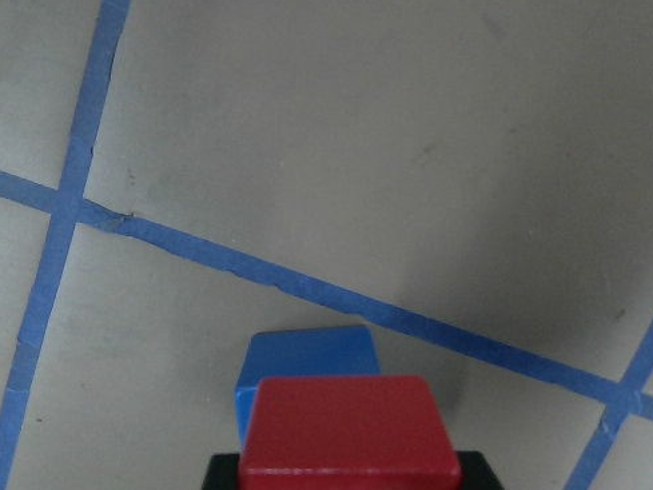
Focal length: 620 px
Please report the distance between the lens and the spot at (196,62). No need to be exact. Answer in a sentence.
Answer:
The spot at (196,62) sits about 9 inches away.
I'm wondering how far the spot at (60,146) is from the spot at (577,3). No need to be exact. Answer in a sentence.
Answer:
They're about 8 inches apart.
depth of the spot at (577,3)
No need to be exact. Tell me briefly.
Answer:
Somewhere near 9 inches.
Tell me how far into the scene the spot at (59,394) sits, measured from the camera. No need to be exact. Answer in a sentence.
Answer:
Its depth is about 10 inches.
